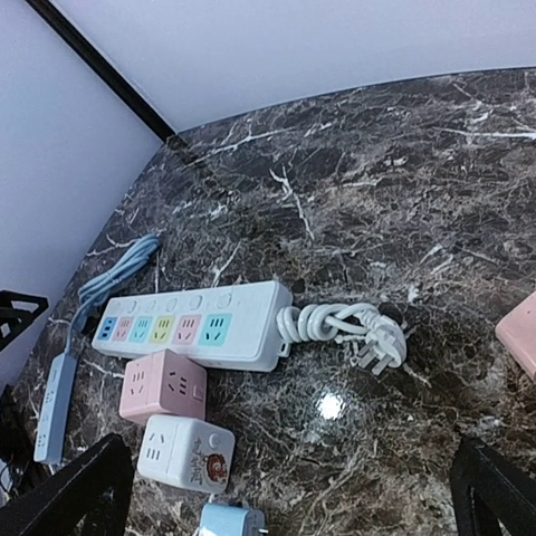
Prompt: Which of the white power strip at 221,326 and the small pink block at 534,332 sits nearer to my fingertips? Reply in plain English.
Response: Looks like the small pink block.

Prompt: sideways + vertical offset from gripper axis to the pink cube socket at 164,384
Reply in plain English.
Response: The in-plane displacement from the gripper axis to the pink cube socket at 164,384 amounts to 11.2 cm left and 13.7 cm down.

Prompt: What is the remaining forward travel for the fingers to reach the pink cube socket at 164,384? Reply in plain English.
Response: Approx. 17.5 cm.

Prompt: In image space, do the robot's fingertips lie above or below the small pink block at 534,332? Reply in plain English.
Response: In the photo, the robot's fingertips are below the small pink block at 534,332.

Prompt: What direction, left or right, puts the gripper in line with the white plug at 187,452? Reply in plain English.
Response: The white plug at 187,452? left.

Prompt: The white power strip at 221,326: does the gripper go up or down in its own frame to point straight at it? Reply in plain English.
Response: Move down.

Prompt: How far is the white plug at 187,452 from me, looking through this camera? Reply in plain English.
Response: Depth: 25.7 cm.

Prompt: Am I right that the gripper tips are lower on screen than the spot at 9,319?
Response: Yes.

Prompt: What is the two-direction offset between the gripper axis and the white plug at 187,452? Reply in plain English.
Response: In the gripper frame, pointing the fingers straight at the white plug at 187,452 calls for a shift of 7.9 cm left and 14.7 cm down.

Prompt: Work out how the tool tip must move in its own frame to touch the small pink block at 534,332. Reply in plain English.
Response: Move 15.0 cm right, 3.6 cm down and 10.6 cm forward.

